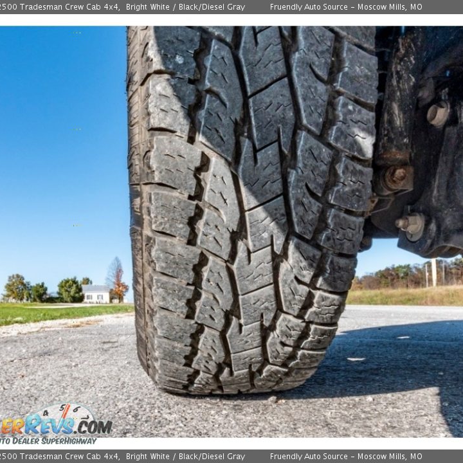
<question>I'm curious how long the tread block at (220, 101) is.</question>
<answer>The estimated length of the tread block at (220, 101) is 12.1 centimetres.</answer>
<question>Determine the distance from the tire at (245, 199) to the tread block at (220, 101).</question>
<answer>distance from the tire at (245, 199) to the tread block at (220, 101) is roughly 11.0 centimetres</answer>
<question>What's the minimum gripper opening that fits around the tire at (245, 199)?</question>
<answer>The true width of the tire at (245, 199) is 27.3 centimetres.</answer>
